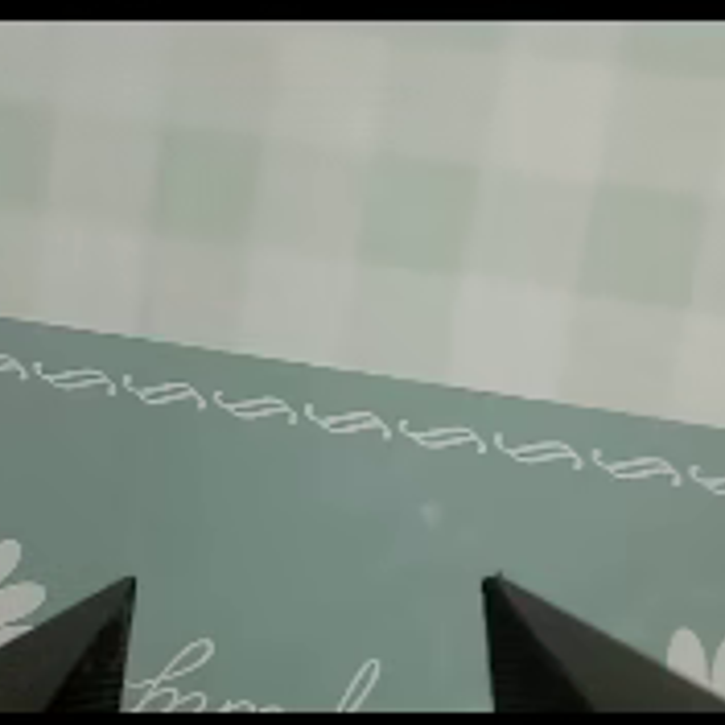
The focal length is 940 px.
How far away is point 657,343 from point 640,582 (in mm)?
88

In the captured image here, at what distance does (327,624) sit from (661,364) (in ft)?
0.513

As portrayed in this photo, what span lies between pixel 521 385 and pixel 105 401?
157 mm

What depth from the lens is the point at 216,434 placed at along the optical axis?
35.6 centimetres

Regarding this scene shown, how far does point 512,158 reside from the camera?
1.145 ft

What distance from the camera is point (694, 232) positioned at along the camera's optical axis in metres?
0.348

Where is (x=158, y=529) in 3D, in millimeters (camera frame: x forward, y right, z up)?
(358, -79, -64)

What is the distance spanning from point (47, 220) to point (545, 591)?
23.4 cm

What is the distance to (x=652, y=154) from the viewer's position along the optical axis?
0.347m

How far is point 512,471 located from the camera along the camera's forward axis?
0.353 m

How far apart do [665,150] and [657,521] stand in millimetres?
133

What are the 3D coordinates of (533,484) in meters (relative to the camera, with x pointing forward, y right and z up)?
(0.352, 0.063, -0.045)

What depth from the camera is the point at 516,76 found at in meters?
0.348

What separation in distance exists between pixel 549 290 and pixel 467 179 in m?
0.050

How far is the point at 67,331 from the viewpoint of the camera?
35.7cm

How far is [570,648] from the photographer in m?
0.156

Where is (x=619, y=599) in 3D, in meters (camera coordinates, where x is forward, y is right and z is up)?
(0.352, 0.095, -0.088)

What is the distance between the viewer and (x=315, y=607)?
0.356 metres
